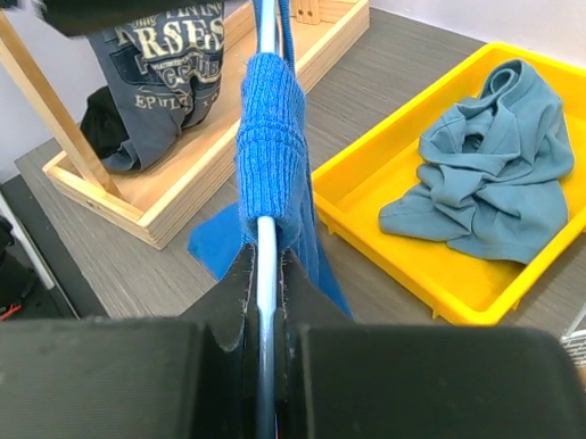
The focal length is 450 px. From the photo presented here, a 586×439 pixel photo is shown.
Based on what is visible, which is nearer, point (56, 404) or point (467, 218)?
point (56, 404)

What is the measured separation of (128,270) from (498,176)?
1.490 ft

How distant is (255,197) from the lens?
4.15 inches

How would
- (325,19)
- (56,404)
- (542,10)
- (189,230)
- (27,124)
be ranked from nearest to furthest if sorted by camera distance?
(56,404) < (189,230) < (542,10) < (27,124) < (325,19)

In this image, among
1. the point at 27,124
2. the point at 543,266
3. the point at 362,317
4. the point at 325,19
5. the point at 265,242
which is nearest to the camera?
the point at 265,242

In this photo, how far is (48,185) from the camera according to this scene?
0.691 meters

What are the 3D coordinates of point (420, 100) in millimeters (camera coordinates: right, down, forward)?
(163, -152, 569)

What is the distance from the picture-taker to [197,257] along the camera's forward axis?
0.546 metres

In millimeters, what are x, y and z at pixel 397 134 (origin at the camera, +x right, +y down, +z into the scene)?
(134, -109, 570)

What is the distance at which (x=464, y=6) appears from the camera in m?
0.726

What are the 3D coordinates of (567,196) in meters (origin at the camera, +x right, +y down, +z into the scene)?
(0.311, -0.027, 0.511)

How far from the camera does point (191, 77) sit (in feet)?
1.925

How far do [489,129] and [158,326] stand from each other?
550mm

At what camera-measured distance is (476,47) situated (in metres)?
0.725

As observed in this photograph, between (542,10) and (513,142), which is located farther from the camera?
(542,10)

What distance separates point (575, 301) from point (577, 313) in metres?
0.013

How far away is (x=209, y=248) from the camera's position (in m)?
0.543

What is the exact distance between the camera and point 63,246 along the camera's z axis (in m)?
0.607

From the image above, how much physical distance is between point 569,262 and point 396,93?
1.143ft

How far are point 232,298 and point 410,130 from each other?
532 millimetres

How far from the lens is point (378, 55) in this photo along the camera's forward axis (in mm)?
757

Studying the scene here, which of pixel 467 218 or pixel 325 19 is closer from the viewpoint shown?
pixel 467 218

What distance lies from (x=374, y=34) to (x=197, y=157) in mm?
407
